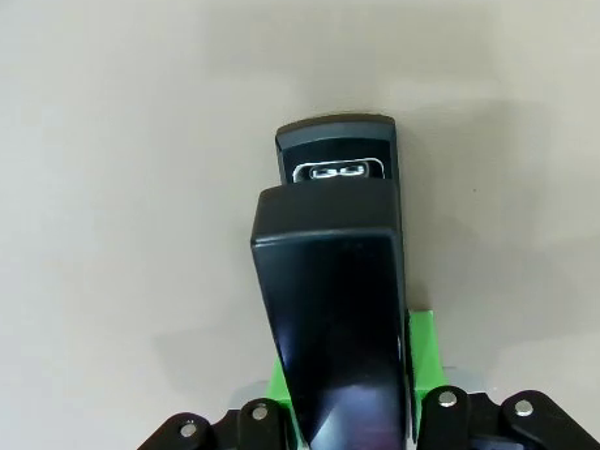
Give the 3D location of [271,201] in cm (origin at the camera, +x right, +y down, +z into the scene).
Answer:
(-0.6, -0.5, 9.3)

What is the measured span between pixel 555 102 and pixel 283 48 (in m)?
0.08

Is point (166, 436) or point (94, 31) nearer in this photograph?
point (166, 436)

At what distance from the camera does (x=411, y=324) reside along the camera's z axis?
138mm

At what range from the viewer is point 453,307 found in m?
0.15

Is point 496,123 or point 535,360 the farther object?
point 535,360

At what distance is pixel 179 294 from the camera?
6.33 inches

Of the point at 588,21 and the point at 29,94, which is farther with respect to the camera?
the point at 29,94

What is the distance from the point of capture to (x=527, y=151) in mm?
127

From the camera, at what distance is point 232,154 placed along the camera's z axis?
13.8 centimetres

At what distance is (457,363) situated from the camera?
0.16m

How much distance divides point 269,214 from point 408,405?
0.06 meters

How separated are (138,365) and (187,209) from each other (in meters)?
0.07

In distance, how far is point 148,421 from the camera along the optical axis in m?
0.19

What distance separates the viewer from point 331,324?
97 mm

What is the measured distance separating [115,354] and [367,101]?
0.14 metres

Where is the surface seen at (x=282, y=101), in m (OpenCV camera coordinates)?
(-0.005, -0.035, 0.130)

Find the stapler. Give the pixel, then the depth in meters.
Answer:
(334, 315), 0.095 meters
